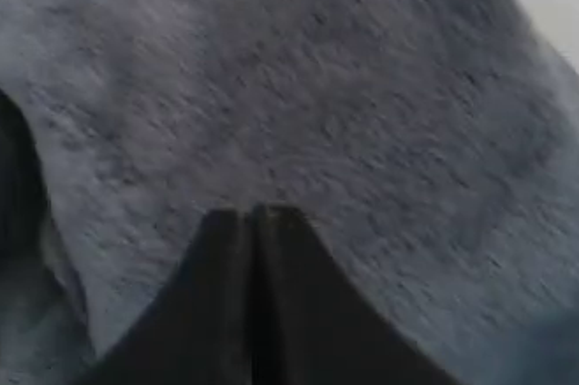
the towel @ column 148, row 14 L-R distance from jaws: Left 22 mm
the towel vertical offset from gripper line, gripper frame: Up 20 mm
measured depth of the towel: 184 mm
